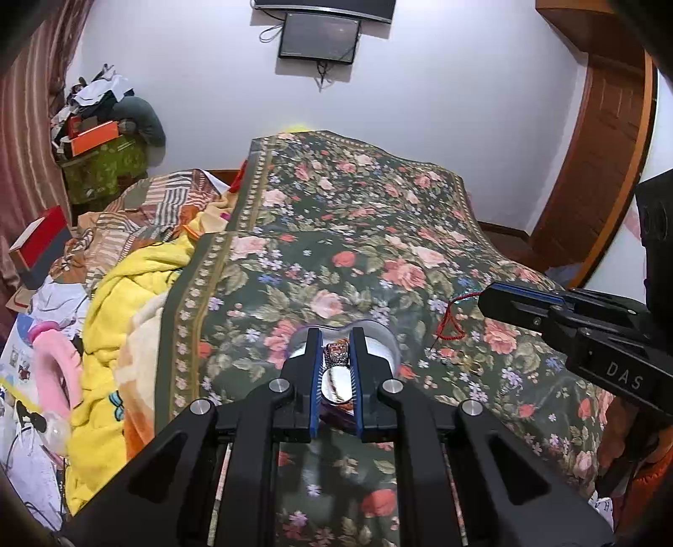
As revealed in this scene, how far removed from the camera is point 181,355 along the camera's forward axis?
218 millimetres

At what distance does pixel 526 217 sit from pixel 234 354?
255.6 cm

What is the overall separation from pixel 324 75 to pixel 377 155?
79.5 centimetres

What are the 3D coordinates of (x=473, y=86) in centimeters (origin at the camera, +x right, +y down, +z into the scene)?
(86.5, -117.6, 116.6)

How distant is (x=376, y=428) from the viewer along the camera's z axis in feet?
0.214

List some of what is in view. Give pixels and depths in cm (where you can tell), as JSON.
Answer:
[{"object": "reddish stone", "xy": [337, 352], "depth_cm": 11.9}, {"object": "bedspread", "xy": [448, 324], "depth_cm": 28.5}, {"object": "purple heart-shaped tin", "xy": [381, 333]}, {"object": "yellow blanket", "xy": [126, 294], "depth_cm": 28.4}, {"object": "wooden door", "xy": [602, 168]}]

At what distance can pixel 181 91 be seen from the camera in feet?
3.328

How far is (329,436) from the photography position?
0.177 metres

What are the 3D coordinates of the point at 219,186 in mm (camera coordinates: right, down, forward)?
(-439, -316, 855)

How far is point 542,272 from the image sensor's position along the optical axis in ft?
5.324

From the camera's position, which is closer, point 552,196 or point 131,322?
point 131,322

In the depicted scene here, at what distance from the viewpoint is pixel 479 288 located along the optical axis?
12.76 inches

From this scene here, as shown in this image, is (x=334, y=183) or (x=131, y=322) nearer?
(x=131, y=322)

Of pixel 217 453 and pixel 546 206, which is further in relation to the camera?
pixel 546 206

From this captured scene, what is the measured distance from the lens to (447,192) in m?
0.803

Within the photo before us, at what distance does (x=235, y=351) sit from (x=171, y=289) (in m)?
0.125

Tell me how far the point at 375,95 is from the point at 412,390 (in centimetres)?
156.4

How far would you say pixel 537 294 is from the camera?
114 millimetres
